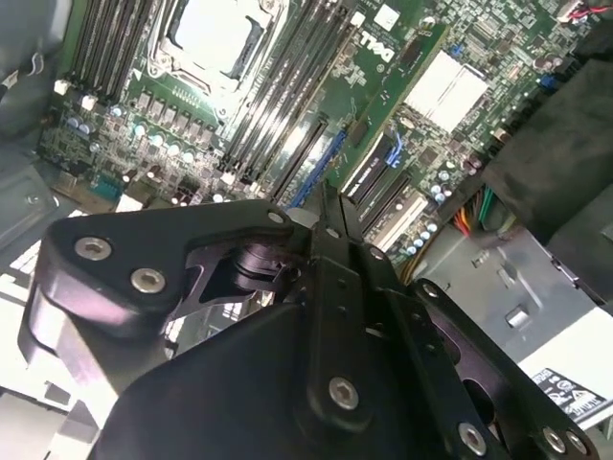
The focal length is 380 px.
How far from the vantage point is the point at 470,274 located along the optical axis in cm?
27.8

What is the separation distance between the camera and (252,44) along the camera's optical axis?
25.9 centimetres

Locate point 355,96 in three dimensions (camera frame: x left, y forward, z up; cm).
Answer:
(-3.7, 27.9, 9.6)

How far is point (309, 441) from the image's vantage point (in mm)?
62

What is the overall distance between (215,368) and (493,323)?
0.724ft

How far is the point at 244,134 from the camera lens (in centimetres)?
29.6

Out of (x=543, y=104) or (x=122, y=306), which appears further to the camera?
(x=543, y=104)

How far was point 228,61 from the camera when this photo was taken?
26.4cm

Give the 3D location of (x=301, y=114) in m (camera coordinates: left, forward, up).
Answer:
(0.003, 0.285, 0.084)

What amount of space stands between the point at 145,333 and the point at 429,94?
0.256 meters

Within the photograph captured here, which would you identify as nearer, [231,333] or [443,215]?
[231,333]

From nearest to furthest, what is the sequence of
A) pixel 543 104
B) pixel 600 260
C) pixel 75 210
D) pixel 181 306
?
pixel 181 306, pixel 600 260, pixel 543 104, pixel 75 210

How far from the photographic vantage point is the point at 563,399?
8.65 inches

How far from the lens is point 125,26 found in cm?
25.9

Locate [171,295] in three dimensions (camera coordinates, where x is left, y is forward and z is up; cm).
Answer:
(2.6, 7.3, -1.3)

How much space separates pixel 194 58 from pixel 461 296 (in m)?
0.255

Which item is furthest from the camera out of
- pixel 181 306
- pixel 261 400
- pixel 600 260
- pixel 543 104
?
pixel 543 104

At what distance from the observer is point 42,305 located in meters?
0.072

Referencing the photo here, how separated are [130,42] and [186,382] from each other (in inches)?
10.82

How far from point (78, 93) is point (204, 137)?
0.303ft

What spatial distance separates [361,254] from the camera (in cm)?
13.4

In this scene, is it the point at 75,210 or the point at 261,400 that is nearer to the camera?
the point at 261,400

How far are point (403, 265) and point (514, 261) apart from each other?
113 mm
